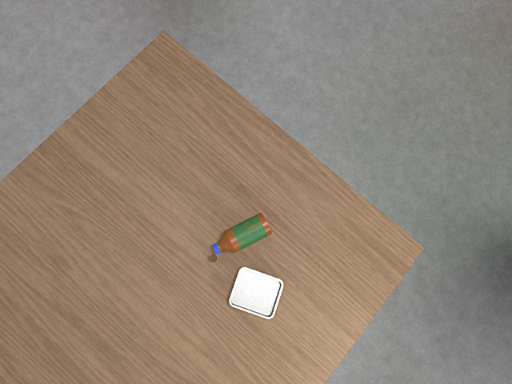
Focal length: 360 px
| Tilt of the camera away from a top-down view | 12° |
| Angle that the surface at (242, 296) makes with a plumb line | 90° |
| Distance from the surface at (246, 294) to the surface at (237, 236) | 7 inches |
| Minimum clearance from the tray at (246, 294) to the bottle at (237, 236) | 2 inches |
